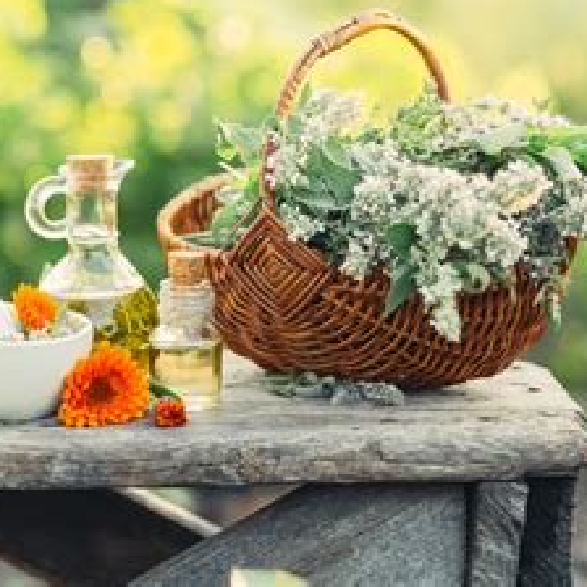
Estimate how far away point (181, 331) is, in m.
1.93
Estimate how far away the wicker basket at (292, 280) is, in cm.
191.4
